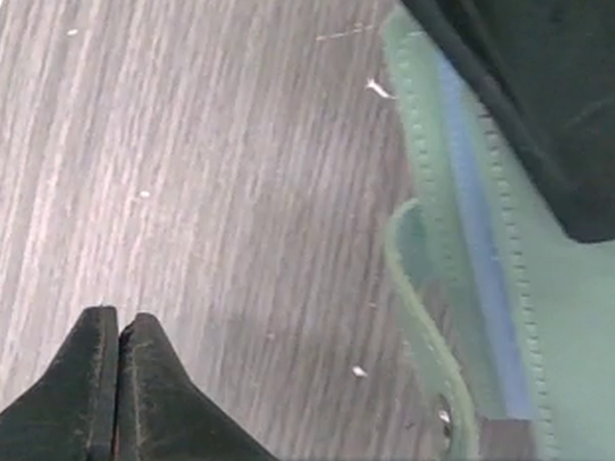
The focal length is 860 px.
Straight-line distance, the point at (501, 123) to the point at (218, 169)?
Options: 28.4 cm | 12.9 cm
12.9 cm
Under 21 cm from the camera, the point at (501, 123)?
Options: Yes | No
Yes
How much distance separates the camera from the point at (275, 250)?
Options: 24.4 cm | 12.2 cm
24.4 cm
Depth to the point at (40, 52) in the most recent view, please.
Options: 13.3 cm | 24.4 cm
24.4 cm
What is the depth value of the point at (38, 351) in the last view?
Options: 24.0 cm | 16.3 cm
24.0 cm
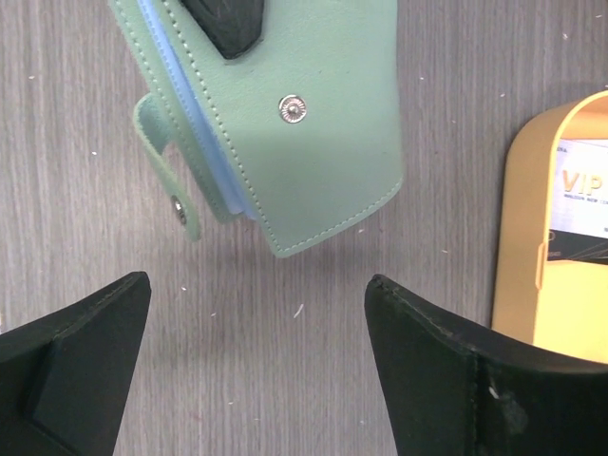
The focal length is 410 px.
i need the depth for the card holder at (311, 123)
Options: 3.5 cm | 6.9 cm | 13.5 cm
13.5 cm
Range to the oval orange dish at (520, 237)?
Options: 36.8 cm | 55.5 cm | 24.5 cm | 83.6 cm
24.5 cm
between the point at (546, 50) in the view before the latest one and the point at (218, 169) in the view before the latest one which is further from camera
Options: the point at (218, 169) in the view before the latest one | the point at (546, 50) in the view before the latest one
the point at (218, 169) in the view before the latest one
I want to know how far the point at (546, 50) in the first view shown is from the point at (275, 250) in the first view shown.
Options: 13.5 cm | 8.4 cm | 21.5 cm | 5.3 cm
13.5 cm
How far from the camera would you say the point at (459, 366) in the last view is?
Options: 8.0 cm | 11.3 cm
8.0 cm
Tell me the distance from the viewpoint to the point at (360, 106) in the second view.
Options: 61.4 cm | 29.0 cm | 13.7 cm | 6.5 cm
13.7 cm
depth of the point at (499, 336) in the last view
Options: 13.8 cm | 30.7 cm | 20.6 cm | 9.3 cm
9.3 cm
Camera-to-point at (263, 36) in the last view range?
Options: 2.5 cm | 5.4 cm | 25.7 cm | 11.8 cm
11.8 cm
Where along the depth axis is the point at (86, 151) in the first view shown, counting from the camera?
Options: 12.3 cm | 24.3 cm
24.3 cm
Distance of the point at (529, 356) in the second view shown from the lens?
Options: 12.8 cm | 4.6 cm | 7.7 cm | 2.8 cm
7.7 cm
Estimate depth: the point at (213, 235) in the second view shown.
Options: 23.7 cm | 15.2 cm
23.7 cm
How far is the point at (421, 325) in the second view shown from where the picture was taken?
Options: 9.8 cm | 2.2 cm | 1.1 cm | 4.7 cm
9.8 cm
